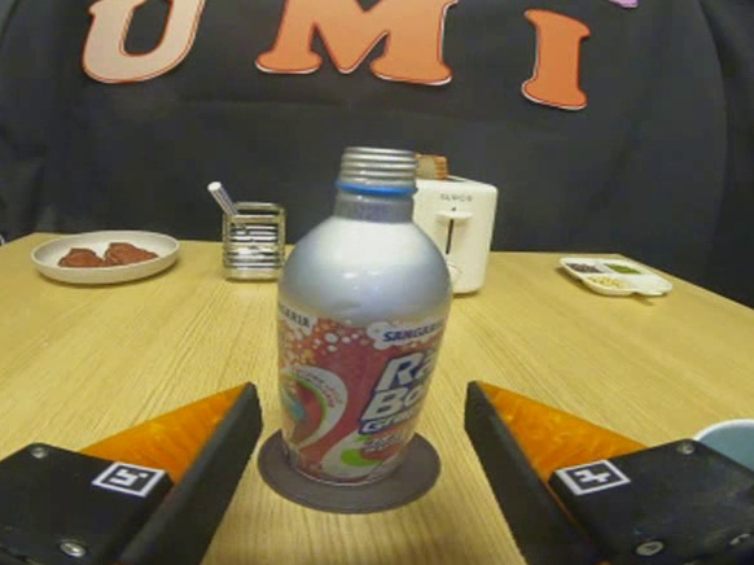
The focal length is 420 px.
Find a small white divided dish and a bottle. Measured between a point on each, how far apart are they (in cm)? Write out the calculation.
Small white divided dish: pixel (616, 277), depth ≈ 51.1 cm
Bottle: pixel (363, 337), depth ≈ 13.7 cm
Offset in the image plane ≈ 36.7 cm
Depth offset = 51.1 - 13.7 = 37.4 cm
Straight-line distance = √(offset in the image plane² + depth offset²) = √(36.7² + 37.4²) = 52.4 cm
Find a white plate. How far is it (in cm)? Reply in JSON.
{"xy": [105, 255], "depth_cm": 50.3}
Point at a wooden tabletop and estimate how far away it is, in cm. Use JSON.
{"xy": [30, 350], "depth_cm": 26.1}
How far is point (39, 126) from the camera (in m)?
0.75
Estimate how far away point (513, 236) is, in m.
0.81
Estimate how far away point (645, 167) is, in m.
0.76
